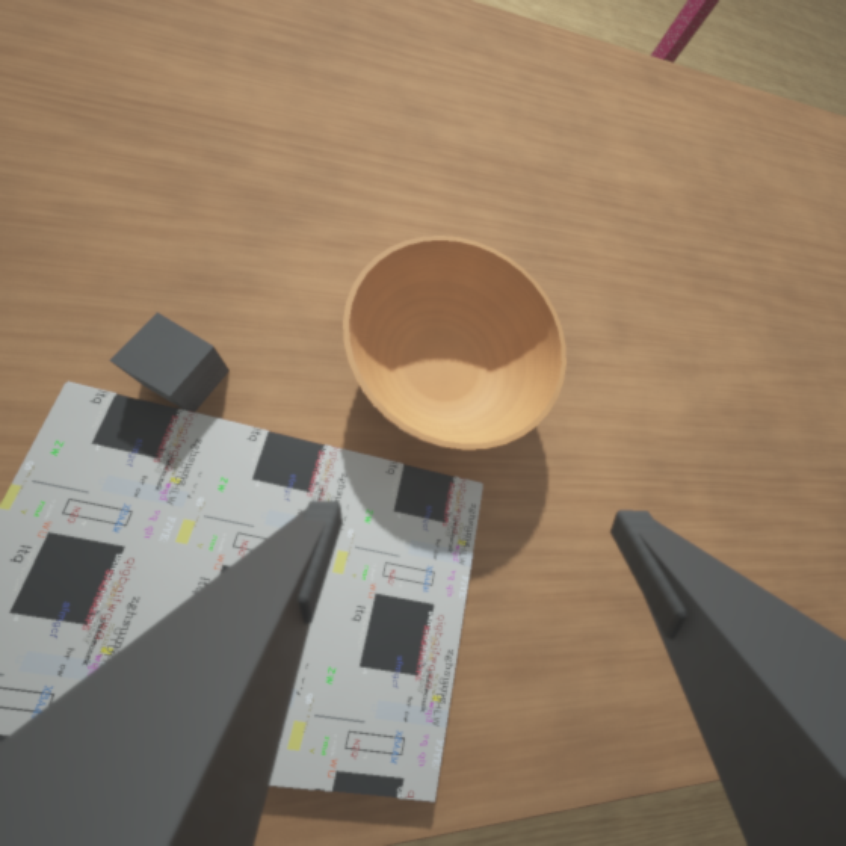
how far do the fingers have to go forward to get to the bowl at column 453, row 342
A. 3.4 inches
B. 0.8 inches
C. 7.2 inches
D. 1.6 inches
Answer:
C
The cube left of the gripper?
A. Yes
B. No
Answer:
A
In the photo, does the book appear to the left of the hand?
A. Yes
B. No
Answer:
A
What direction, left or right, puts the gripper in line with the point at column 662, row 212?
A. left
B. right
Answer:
B
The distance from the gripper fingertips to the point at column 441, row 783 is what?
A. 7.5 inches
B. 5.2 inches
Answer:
A
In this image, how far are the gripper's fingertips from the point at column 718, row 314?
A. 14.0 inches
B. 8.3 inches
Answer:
A
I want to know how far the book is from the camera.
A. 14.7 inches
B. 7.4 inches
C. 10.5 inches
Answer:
B
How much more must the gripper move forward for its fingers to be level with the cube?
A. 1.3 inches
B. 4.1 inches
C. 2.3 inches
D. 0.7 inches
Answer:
B
